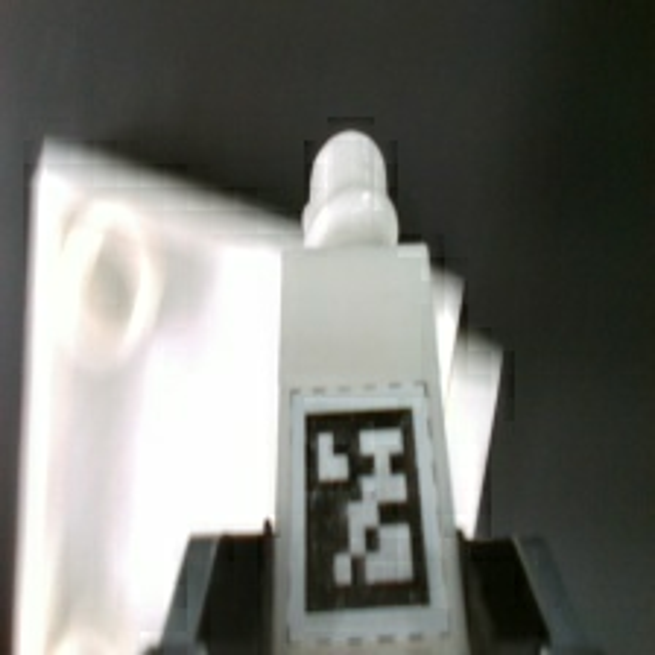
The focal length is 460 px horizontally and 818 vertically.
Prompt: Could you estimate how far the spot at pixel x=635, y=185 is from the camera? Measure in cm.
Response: 22.0 cm from the camera.

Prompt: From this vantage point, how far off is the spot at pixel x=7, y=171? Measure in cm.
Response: It's roughly 19.3 cm from the lens.

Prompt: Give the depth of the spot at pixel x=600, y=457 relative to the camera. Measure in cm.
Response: About 23.2 cm.

